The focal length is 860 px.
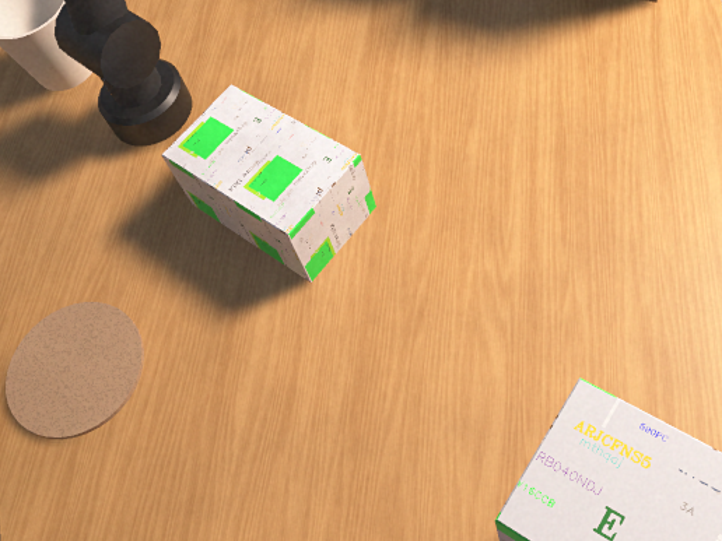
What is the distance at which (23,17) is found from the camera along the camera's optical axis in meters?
0.735

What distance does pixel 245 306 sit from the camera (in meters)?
0.607

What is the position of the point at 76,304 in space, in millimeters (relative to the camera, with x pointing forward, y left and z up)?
(629, 209, -24)

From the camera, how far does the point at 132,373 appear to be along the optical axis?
0.593 metres

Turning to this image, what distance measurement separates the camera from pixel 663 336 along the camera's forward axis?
54.2 cm

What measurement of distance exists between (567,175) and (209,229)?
10.41 inches

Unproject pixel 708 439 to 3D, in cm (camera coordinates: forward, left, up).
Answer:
(50.8, -20.0, -9.7)

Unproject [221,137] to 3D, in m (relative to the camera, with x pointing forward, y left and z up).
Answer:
(0.600, 0.098, 0.093)

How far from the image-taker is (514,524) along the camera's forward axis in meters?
0.340

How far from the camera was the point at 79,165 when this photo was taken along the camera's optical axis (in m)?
0.701

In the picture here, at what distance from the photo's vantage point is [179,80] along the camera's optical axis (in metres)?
0.683

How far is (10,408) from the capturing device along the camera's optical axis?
0.597m

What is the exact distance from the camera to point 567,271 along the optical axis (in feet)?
1.886
